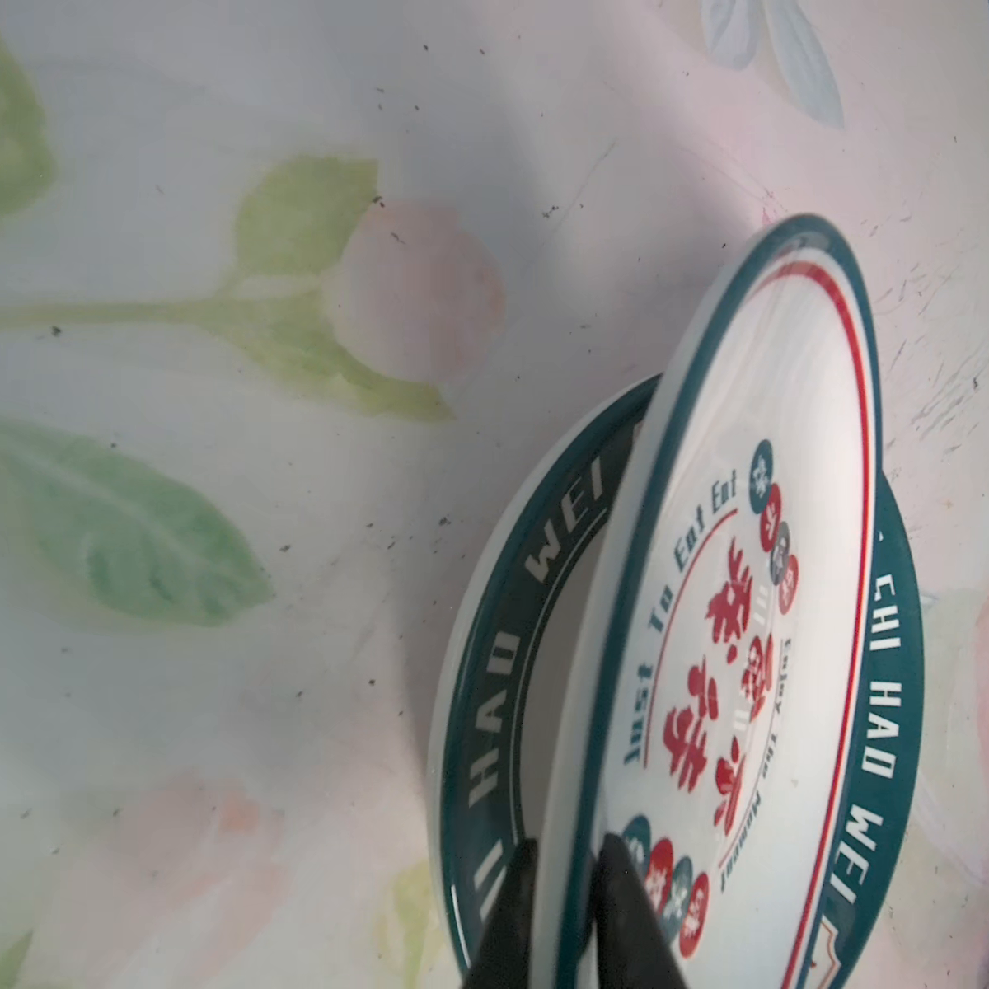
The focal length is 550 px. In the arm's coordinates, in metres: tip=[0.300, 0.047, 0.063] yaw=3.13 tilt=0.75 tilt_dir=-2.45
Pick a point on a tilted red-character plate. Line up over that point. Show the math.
Tilted red-character plate: at (738, 652)
Where the gripper would land: (433, 756)
Gap right in the image ~ 0.068 m
Gap up in the image ~ 0.022 m
Image right, in the arm's axes = (cos(yaw), sin(yaw)) = (cos(3.13), sin(3.13)) = (-1.000, 0.012)
Image up, in the arm's axes = (-sin(yaw), cos(yaw)) = (-0.012, -1.000)
Move = gap right * image right + gap up * image up = 0.068 * (-1.000, 0.012) + 0.022 * (-0.012, -1.000) = (-0.068, -0.021) m
New position = tip + move = (0.300, 0.047) + (-0.068, -0.021) = (0.232, 0.026) m
Distance to move = sqrt((-0.068)**2 + (-0.021)**2) = 0.071 m
Lined up to begin with (within 0.02 m)? 0.071 >= 0.02, so no
